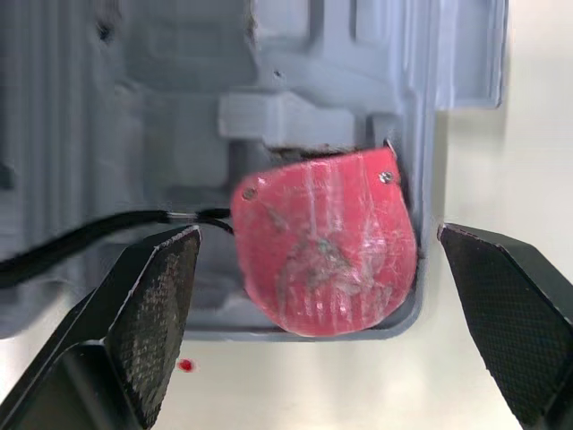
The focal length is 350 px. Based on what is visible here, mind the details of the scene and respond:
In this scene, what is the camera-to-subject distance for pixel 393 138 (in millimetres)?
125

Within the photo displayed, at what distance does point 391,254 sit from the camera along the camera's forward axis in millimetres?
105

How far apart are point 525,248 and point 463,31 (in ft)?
0.27

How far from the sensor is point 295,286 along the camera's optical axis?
10.1 cm

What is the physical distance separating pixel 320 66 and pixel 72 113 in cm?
8.4

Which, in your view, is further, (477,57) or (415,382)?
(415,382)

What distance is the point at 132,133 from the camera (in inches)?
4.62

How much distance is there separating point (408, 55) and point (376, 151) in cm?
4.3

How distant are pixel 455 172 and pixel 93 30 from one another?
0.445 ft

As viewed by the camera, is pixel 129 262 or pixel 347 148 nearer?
pixel 129 262

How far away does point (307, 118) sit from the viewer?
123 millimetres

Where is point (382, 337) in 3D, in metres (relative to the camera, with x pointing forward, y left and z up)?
(0.123, -0.034, -0.042)

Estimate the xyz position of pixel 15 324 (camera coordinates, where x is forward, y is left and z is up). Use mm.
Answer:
(120, 94, -37)

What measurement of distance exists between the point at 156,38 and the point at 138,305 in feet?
0.32

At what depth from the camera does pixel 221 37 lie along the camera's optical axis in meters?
0.12

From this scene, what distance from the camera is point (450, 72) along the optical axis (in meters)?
0.12

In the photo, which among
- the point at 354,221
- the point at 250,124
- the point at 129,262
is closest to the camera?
the point at 129,262

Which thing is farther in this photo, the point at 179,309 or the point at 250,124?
the point at 250,124

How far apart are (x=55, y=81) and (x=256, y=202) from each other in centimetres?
7.9

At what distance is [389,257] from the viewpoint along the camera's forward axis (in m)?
0.10

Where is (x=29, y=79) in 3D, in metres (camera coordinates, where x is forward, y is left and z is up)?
(0.113, 0.083, 0.044)

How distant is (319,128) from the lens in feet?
0.41

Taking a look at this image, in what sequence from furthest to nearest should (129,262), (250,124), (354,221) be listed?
1. (250,124)
2. (354,221)
3. (129,262)
